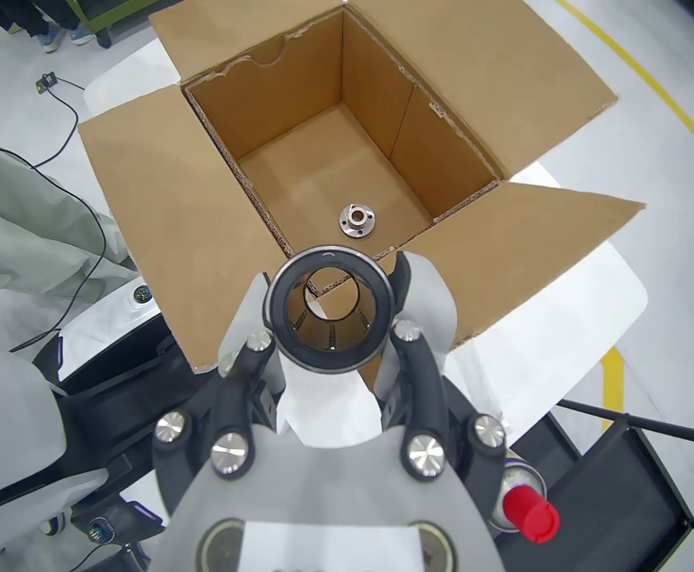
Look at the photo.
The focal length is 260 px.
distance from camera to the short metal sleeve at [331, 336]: 12.1 centimeters.
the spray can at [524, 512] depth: 18.5 centimeters.
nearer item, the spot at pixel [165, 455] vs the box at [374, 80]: The spot at pixel [165, 455].
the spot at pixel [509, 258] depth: 17.1 centimeters.
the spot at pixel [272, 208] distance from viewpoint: 42.3 centimeters.
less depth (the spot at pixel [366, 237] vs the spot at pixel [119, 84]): The spot at pixel [366, 237].
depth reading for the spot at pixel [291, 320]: 10.4 centimeters.
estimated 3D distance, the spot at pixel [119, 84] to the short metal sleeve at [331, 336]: 69.2 centimeters.
